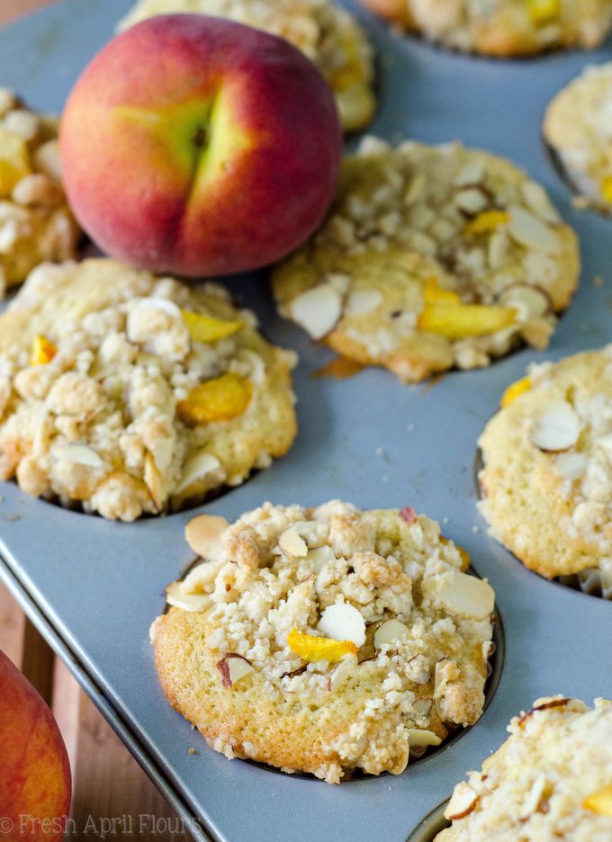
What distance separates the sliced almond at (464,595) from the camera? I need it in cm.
37.0 cm
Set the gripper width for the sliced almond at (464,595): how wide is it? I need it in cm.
0.9 cm
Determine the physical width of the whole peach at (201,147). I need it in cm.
6.8 cm
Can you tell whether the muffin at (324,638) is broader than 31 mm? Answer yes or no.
yes
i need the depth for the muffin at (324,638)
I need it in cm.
35.6 cm
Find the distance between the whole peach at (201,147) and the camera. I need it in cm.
40.0 cm
